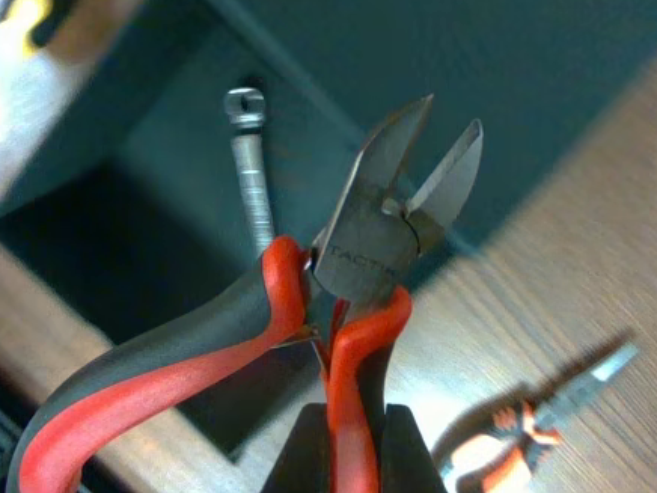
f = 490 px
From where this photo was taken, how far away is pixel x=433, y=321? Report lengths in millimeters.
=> 327 millimeters.
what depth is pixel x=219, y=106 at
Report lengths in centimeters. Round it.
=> 32 centimeters.
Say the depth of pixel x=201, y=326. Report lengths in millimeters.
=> 84 millimeters.
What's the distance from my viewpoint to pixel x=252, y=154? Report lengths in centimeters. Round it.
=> 32 centimeters.
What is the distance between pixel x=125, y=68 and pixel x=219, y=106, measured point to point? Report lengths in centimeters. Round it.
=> 7 centimeters.
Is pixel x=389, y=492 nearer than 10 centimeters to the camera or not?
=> Yes.
